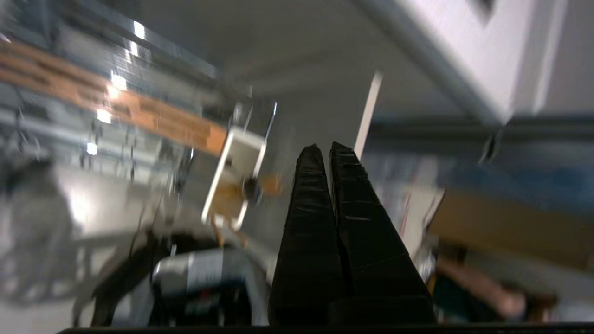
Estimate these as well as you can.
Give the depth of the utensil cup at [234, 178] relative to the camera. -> 21.6 in
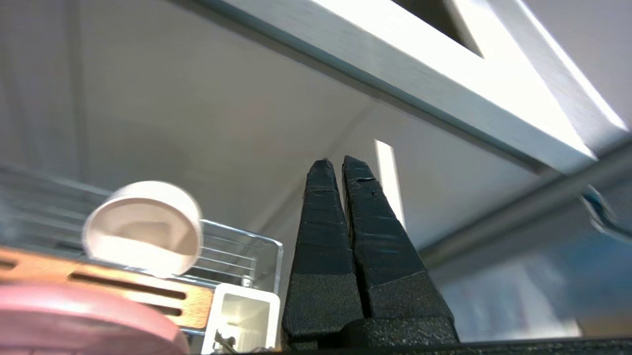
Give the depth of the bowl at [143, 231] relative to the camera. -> 14.2 in
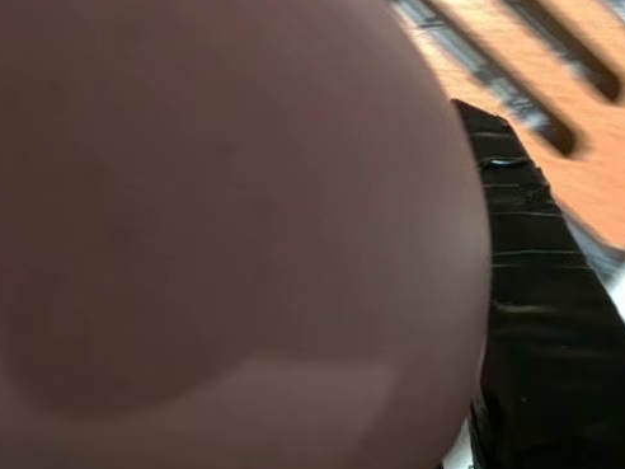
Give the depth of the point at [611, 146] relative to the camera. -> 8.0 in
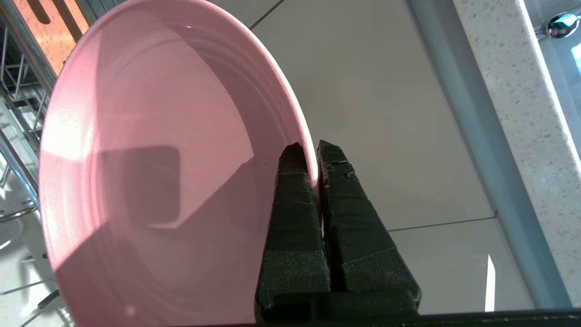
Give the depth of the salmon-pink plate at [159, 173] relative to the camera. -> 7.5 in
